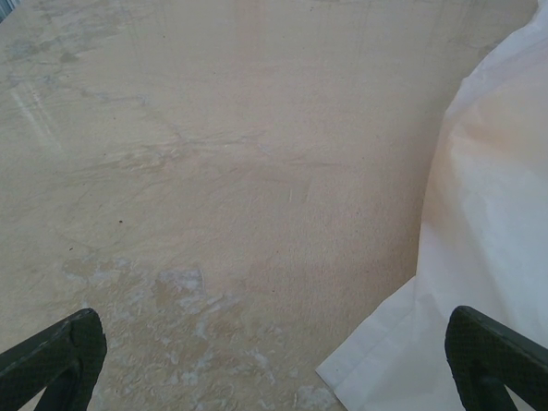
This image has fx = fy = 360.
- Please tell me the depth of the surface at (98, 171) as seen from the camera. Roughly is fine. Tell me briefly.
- About 22 cm.
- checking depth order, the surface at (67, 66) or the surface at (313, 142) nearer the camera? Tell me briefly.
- Closer: the surface at (313, 142)
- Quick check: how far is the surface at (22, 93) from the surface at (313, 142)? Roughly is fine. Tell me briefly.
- Around 23 cm, point to point.
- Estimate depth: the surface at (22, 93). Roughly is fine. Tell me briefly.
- Depth: 28 cm.
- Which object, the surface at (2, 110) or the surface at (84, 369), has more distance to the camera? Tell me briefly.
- The surface at (2, 110) is the farther one.
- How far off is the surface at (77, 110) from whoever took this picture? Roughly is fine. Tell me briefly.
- It's about 26 cm away.
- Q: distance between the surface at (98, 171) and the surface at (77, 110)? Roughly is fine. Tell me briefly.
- ~7 cm
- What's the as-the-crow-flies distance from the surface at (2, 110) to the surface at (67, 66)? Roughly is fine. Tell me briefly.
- Best guess: 7 cm.
